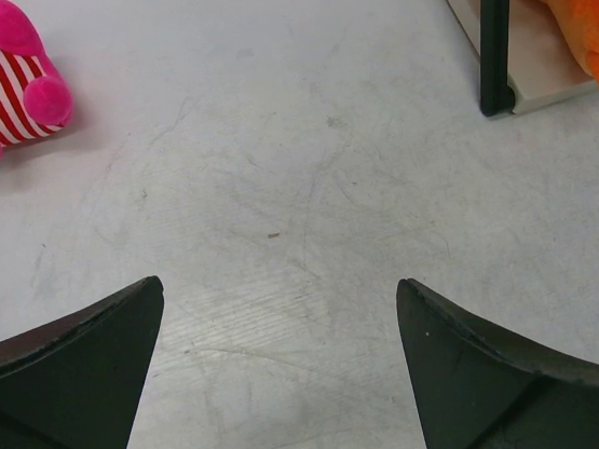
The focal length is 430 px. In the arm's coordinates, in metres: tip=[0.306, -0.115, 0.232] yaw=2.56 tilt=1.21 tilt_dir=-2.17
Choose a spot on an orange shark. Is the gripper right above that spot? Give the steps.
Orange shark: at (579, 18)
Going straight down, the gripper lands at: (278, 341)
Error right in the image ≈ 0.261 m
Error up in the image ≈ 0.280 m
Image right, in the arm's axes = (cos(yaw), sin(yaw)) = (cos(2.56), sin(2.56)) = (-0.836, 0.549)
Image up, in the arm's axes = (-sin(yaw), cos(yaw)) = (-0.549, -0.836)
Move = error right · image right + error up · image up = 0.261 · (-0.836, 0.549) + 0.280 · (-0.549, -0.836) = (-0.372, -0.091) m
Goal = tip + move = (0.306, -0.115) + (-0.372, -0.091) = (-0.066, -0.206) m
Length of the move = √((-0.372)² + (-0.091)²) = 0.383 m
Lined up (within 0.02 m)? 0.383 ≥ 0.02, so no
